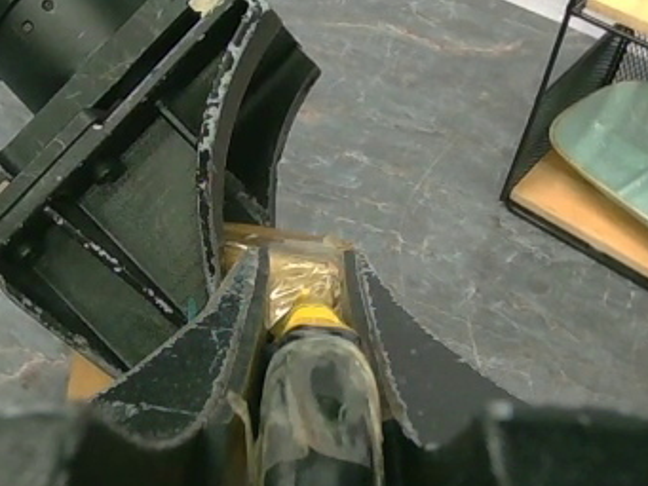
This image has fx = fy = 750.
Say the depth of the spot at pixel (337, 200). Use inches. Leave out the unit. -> 20.3
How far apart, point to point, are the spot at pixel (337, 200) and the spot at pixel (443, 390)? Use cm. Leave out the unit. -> 43.5
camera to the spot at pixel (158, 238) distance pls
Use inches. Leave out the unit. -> 7.8
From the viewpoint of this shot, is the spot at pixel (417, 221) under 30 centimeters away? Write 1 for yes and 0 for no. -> 0
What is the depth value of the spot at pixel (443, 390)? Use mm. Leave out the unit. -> 83
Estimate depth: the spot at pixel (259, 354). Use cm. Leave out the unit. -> 9.9
